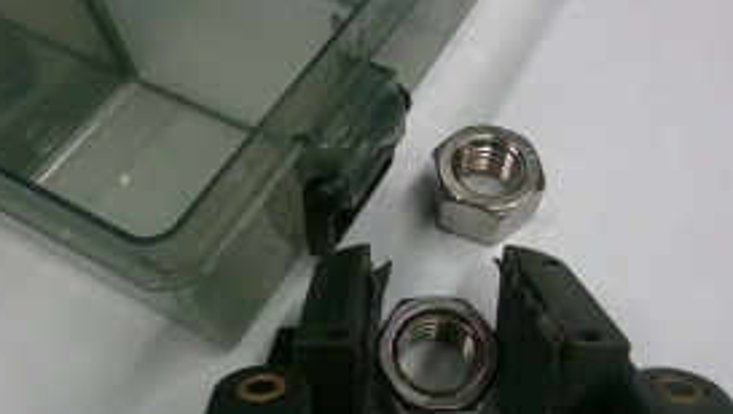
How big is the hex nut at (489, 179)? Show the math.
True size ≈ 2.4 cm
Edge pixels: (486, 124), (493, 242)
Apparent size = √((493 − 486)² + (242 − 124)²) = 118 px
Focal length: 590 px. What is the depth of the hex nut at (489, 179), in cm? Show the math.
Depth = focal length × true size ÷ apparent size = 590 × 2.4 ÷ 118 = 12.0 cm
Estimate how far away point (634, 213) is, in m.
0.124
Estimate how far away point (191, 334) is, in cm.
11.3
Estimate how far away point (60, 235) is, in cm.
8.3
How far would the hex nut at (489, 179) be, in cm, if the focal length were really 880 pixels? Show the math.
Depth = focal length × true size ÷ apparent size = 880 × 2.4 ÷ 118 = 17.9 cm
